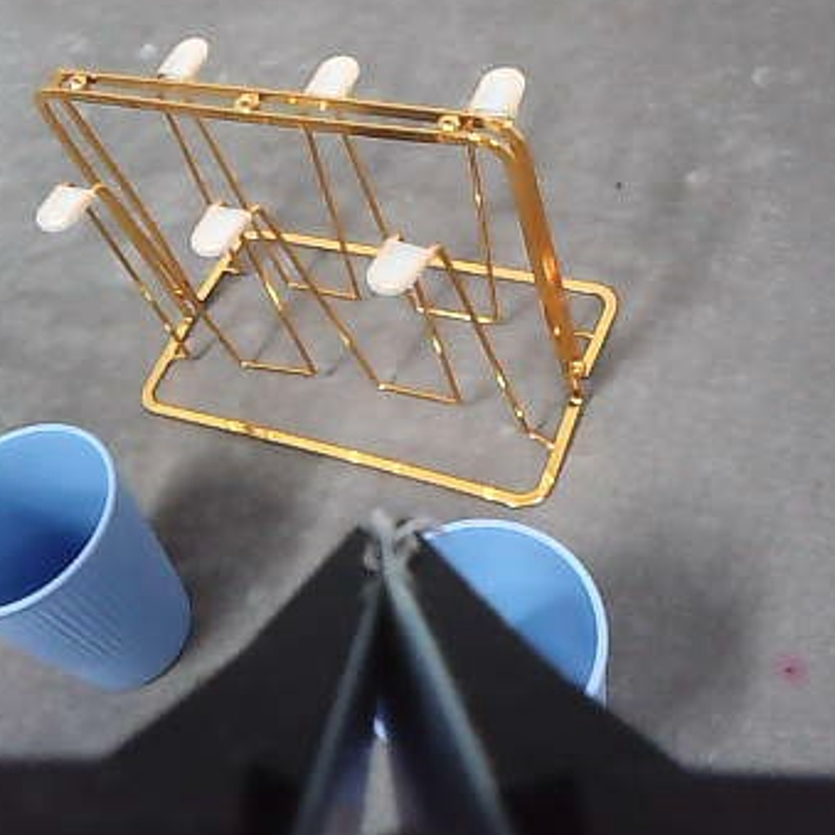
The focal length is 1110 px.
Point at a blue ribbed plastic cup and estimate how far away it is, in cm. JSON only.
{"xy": [35, 550], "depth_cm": 48.9}
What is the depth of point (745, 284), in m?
0.538
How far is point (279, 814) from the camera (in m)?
0.067
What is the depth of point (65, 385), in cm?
61.3
